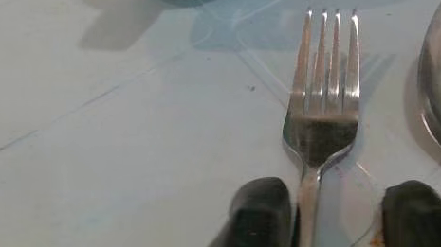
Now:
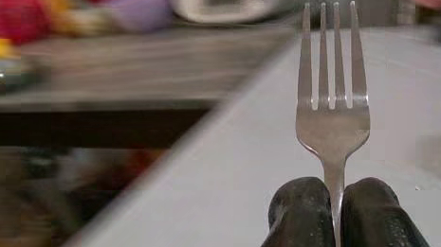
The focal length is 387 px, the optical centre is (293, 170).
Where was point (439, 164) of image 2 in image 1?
out of view
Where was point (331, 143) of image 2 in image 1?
moved
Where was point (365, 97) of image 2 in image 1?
moved
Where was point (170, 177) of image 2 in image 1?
out of view
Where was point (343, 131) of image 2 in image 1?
moved
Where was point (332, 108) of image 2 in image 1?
moved
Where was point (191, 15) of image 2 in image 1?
out of view
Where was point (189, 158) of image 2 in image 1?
out of view
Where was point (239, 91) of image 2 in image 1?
out of view
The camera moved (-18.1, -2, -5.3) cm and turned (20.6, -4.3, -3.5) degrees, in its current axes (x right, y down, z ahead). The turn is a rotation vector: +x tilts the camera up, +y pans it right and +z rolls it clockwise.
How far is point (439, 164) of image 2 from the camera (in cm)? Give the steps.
Match in image 1: out of view, so can't triangulate
Estimated depth ≈ 28.2 cm
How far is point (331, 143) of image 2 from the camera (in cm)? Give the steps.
Match in image 1: it moved, so can't triangulate
Estimated depth ≈ 11.8 cm
